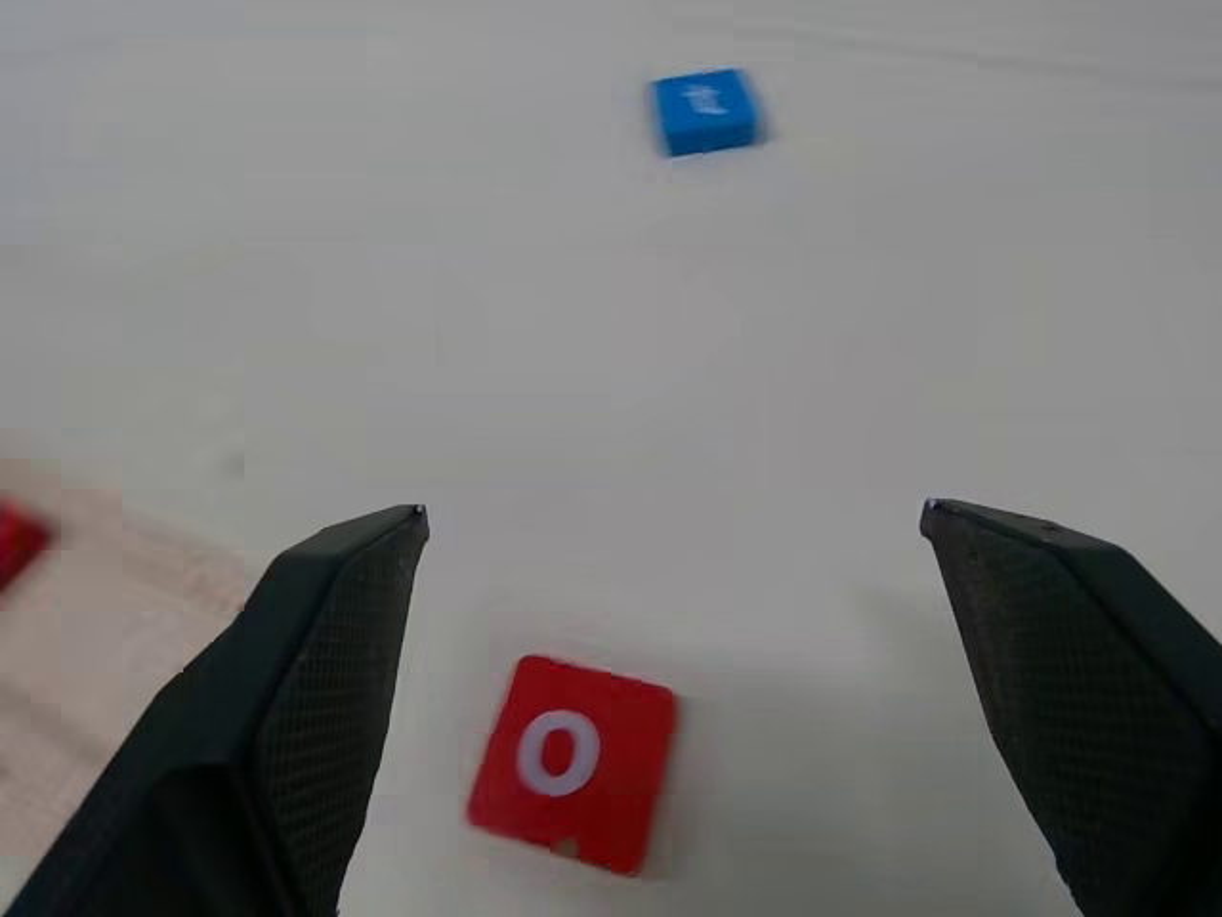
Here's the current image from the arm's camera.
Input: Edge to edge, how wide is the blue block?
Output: ~3.2 cm
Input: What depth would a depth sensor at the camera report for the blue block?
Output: ~23.0 cm
